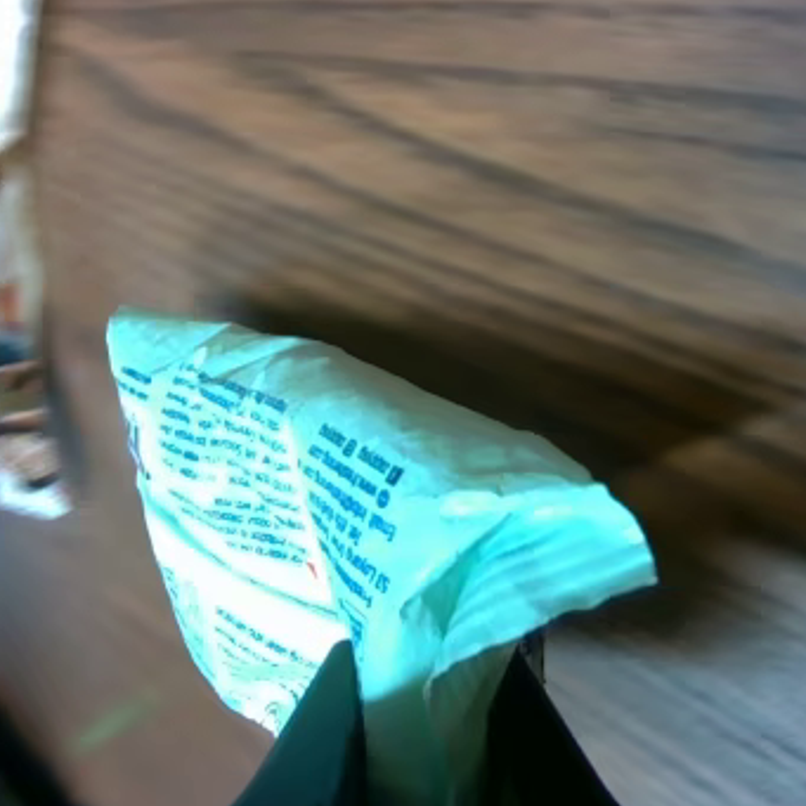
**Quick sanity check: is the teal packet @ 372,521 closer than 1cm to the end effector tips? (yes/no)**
No

